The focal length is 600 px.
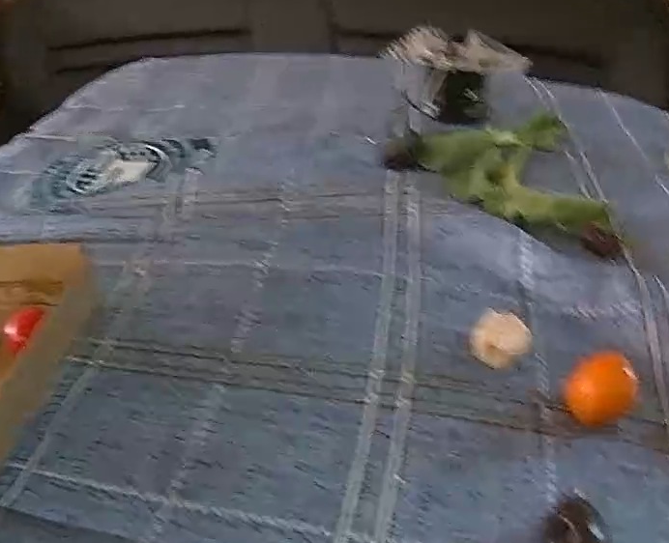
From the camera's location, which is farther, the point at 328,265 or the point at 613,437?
the point at 328,265

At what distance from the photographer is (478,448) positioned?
0.24 metres

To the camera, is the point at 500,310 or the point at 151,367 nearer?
the point at 151,367

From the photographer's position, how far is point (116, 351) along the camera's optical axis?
290 millimetres

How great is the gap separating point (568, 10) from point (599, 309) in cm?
112.9

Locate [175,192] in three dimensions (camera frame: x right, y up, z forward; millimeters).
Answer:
(-113, 60, 424)

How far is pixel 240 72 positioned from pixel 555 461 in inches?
22.25

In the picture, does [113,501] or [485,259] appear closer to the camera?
[113,501]

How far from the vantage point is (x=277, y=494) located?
0.22 m

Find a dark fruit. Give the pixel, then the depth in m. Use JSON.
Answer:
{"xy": [574, 528], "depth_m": 0.194}

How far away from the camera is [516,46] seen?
1225mm

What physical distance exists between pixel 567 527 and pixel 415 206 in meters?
0.24

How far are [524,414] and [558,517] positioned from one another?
65 mm

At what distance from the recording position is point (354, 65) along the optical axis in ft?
2.23

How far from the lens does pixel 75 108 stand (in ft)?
2.00

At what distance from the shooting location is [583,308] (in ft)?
1.05

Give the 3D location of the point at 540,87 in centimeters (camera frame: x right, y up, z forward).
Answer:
(24.2, 21.4, 62.7)

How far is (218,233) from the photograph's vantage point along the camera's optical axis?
1.236 ft
